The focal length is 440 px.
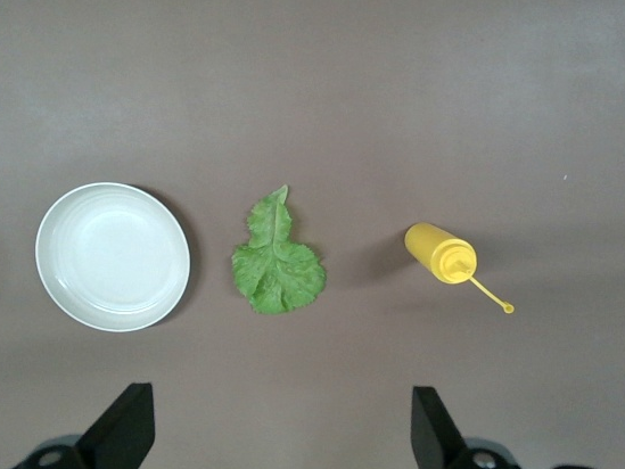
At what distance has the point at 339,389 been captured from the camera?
0.626 metres

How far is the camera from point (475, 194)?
57.6cm

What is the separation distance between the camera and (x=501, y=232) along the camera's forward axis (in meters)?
0.585

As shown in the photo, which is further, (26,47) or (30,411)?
(30,411)

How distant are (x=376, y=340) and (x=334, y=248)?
14.4 centimetres

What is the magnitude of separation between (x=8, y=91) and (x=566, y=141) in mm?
715

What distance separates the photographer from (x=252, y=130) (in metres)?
0.562

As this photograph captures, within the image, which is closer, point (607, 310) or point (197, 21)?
point (197, 21)

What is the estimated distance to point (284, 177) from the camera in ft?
1.880

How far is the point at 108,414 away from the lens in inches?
4.98

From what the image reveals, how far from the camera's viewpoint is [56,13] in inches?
21.15

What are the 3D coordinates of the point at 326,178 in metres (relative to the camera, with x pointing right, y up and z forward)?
(0.018, 0.073, 0.573)

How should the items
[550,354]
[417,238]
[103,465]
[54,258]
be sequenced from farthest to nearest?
[550,354]
[54,258]
[417,238]
[103,465]

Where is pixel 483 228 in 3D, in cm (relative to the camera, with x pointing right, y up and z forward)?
(22.8, 0.8, 58.4)

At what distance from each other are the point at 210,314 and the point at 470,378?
37.9cm

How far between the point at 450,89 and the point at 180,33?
342 millimetres

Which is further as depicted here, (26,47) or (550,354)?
(550,354)

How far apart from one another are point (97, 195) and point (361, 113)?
353 mm

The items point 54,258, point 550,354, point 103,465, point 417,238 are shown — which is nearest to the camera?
point 103,465

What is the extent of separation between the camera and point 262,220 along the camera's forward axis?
0.572 meters

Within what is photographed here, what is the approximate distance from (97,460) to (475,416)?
630mm

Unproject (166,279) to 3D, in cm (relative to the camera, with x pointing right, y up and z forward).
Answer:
(-19.4, -6.0, 58.7)

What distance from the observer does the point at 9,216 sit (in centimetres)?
58.3
